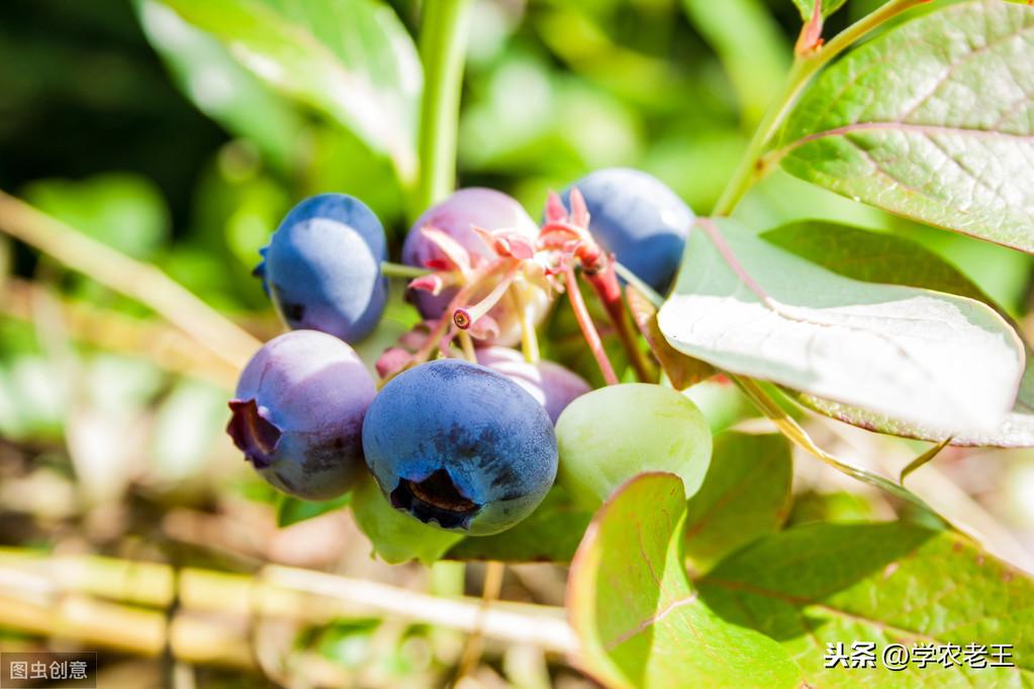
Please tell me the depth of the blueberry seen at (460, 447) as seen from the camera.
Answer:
About 9.3 cm
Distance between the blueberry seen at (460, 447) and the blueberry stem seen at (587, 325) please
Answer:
About 2.0 cm
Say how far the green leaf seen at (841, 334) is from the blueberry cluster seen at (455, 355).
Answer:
About 3.3 cm
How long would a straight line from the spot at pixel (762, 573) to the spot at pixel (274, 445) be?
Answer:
About 4.6 cm
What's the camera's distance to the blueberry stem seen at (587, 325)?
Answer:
About 10.7 cm
